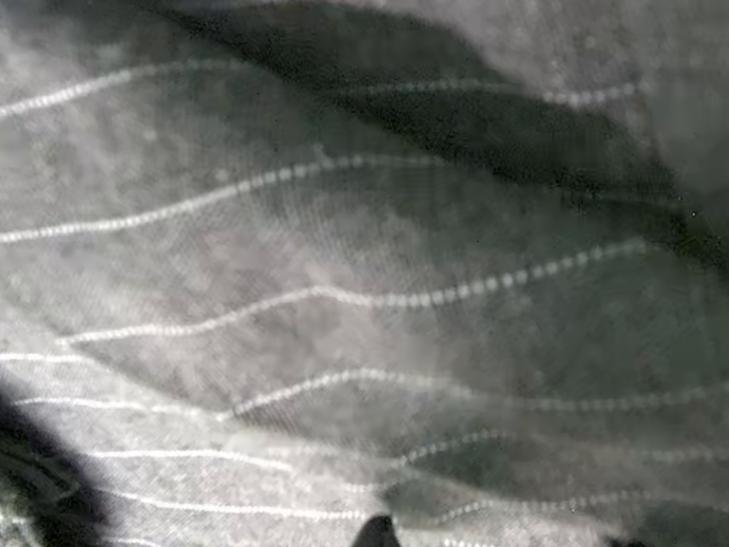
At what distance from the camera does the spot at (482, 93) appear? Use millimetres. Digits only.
62
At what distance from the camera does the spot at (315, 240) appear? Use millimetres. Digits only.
69
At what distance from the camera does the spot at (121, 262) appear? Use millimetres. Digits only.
75
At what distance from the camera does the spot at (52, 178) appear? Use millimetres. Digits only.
71
